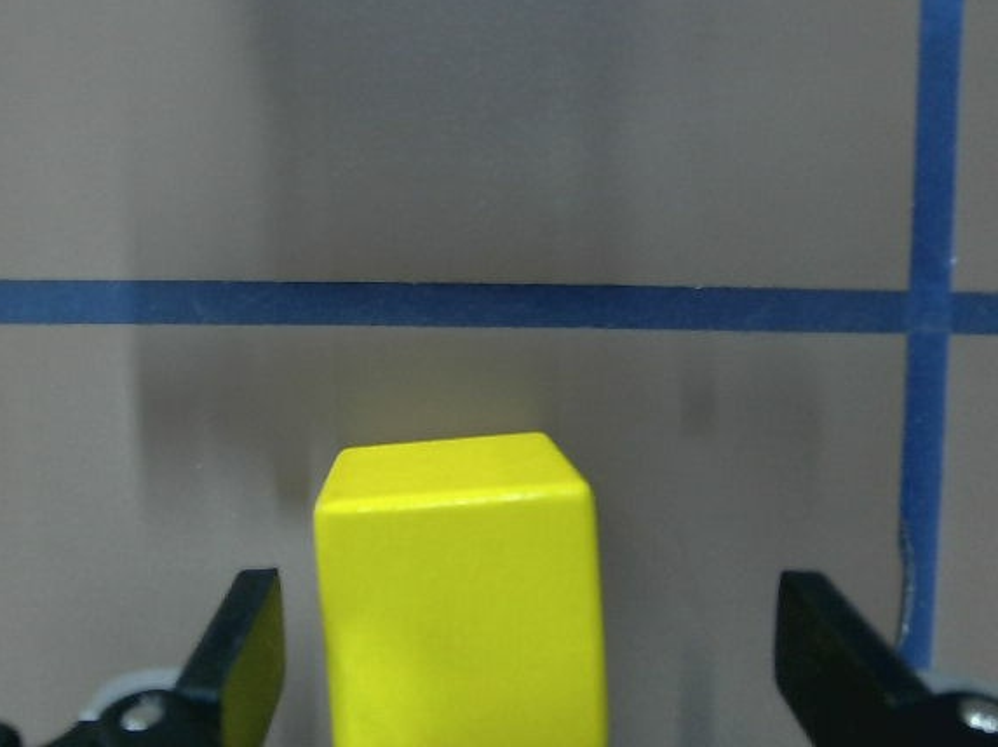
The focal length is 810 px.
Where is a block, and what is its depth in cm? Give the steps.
Location: (458, 554)
Endpoints: (323, 606), (598, 587)
Apparent size = sqrt((598 - 323)**2 + (606 - 587)**2) = 276 px
True size ~ 4.8 cm
Distance from the camera = focal length * true size / apparent size = 810 * 4.8 / 276 = 14.1 cm
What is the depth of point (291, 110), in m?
0.178
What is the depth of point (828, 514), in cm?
19.0
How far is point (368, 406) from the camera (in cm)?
18.3
